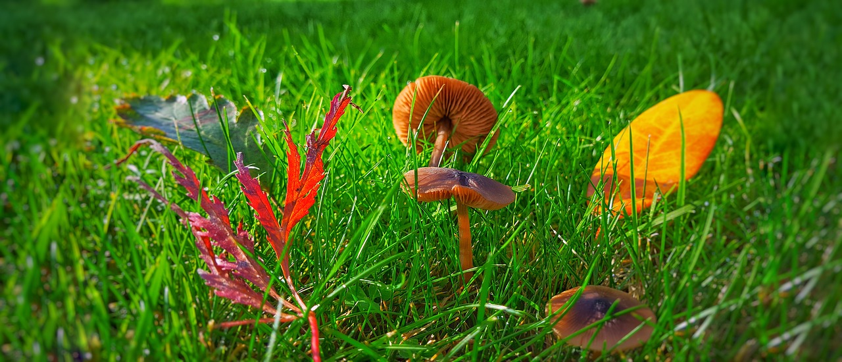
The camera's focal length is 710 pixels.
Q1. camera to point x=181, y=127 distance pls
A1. 9.3 inches

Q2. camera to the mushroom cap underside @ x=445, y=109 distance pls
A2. 10.1 inches

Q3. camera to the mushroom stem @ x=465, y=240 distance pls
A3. 8.2 inches

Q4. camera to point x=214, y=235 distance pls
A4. 7.2 inches

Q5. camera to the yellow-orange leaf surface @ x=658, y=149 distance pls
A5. 9.7 inches

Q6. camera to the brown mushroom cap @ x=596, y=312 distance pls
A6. 7.0 inches

